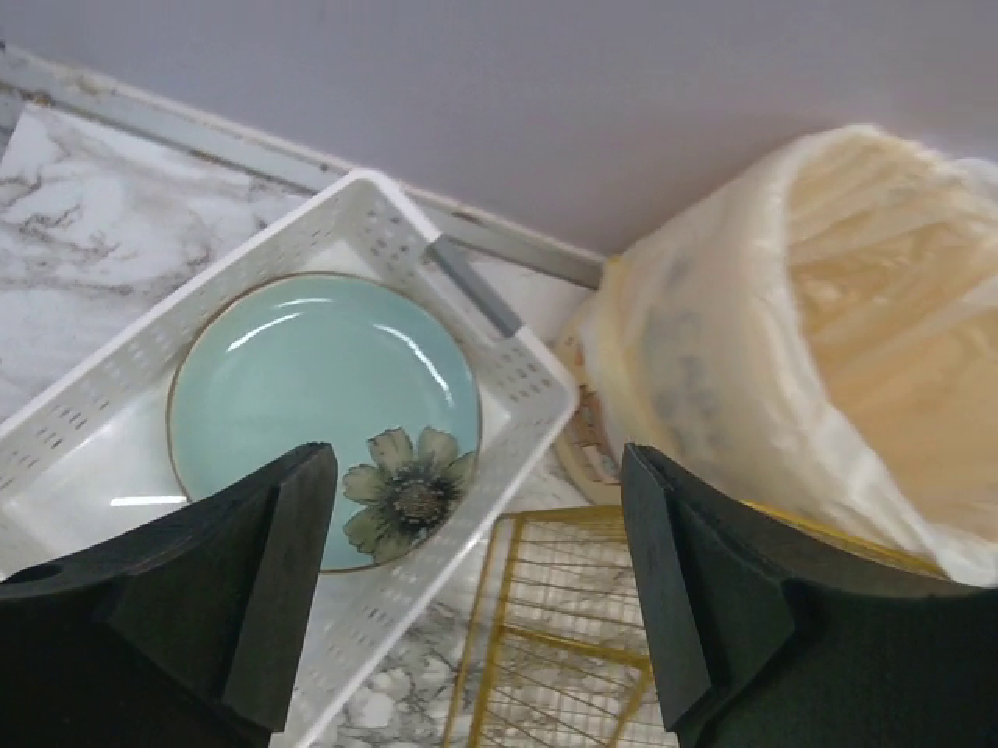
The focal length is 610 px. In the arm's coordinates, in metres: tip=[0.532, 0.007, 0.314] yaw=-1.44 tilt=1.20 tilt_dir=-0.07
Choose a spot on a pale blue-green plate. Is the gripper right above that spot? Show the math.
Pale blue-green plate: pixel (295, 390)
Where the gripper would land: (296, 522)
Offset right in the picture ≈ -0.010 m
Offset up in the picture ≈ 0.084 m
Picture right, in the arm's axes = (cos(yaw), sin(yaw)) = (cos(-1.44), sin(-1.44)) = (0.130, -0.991)
Picture up, in the arm's axes = (-sin(yaw), cos(yaw)) = (0.991, 0.130)
Move = offset right × picture right + offset up × picture up = -0.010 × (0.130, -0.991) + 0.084 × (0.991, 0.130) = (0.082, 0.021) m
Goal = tip + move = (0.532, 0.007) + (0.082, 0.021) = (0.614, 0.028) m
Length of the move = √(0.082² + 0.021²) = 0.085 m
Lined up (within 0.02 m)? 0.085 ≥ 0.02, so no
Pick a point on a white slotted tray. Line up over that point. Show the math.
White slotted tray: pixel (515, 366)
Where the gripper would land: (296, 522)
Offset right in the picture ≈ 0.130 m
Offset up in the picture ≈ 0.107 m
Picture right, in the arm's axes = (cos(yaw), sin(yaw)) = (cos(-1.44), sin(-1.44)) = (0.130, -0.991)
Picture up, in the arm's axes = (-sin(yaw), cos(yaw)) = (0.991, 0.130)
Move = offset right × picture right + offset up × picture up = 0.130 × (0.130, -0.991) + 0.107 × (0.991, 0.130) = (0.123, -0.115) m
Goal = tip + move = (0.532, 0.007) + (0.123, -0.115) = (0.655, -0.108) m
Length of the move = √(0.123² + (-0.115)²) = 0.168 m
Lined up to begin with (within 0.02 m)? 0.168 ≥ 0.02, so no
